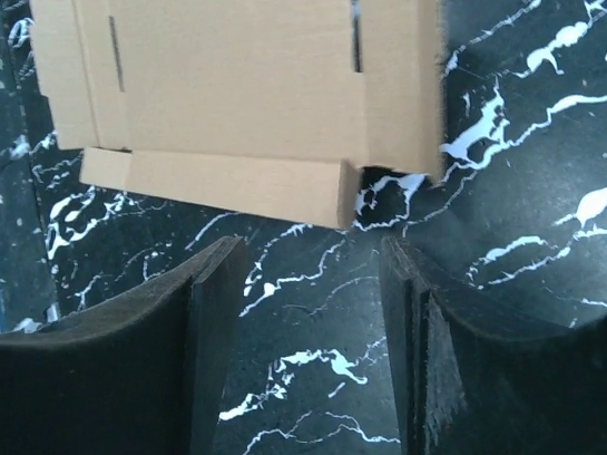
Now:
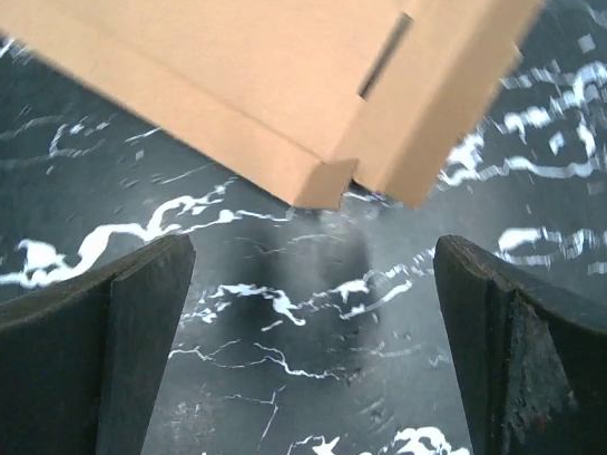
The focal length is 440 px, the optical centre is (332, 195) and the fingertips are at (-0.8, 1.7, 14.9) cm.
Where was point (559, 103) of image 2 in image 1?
[598, 1]
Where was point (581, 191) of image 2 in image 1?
out of view
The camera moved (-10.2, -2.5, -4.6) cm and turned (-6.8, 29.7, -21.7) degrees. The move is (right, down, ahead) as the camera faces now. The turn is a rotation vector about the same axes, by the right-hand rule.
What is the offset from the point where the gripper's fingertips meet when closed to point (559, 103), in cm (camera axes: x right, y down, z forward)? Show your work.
In image 1: (598, 1)
Lens distortion: small
With the camera's turn undone = (598, 1) rotated by (6.8, -29.7, 21.7) degrees = (405, 37)
Parallax in x = 405 - 559 = -154 px
Pixels from centre = 405 - 332 = 73 px
Depth = (focal length × move right - pixels from centre × move ahead) / parallax = (440 × (-10.2) - 73 × (-4.6)) / (-154) = (-4488 - (-335.8)) / (-154) = -4152.2 / (-154) = 27.0 cm
Right of the camera = (x - centre x) × depth / focal length = (559 - 332) × 27.0 / 440 = 13.9 cm
Down from the camera = (y - centre y) × depth / focal length = (103 - 195) × 27.0 / 440 = -5.6 cm
From the fingertips = (right, down, depth) - fingertips = (13.9, -5.6, 27.0) - (-0.8, 1.7, 14.9) = (14.7, -7.3, 12.1) cm
If I closed now, would that point be between the fingertips? no
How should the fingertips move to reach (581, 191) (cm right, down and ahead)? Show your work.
In image 1: out of view, so can't triangulate
Depth ≈ 26.4 cm
Right of the camera ≈ 15.1 cm
Down from the camera ≈ -0.3 cm
From the fingertips = (right, down, depth) - fingertips = (15.1, -0.3, 26.4) - (-0.8, 1.7, 14.9) = (15.9, -2.0, 11.5) cm
If I closed now, would that point be between the fingertips? no
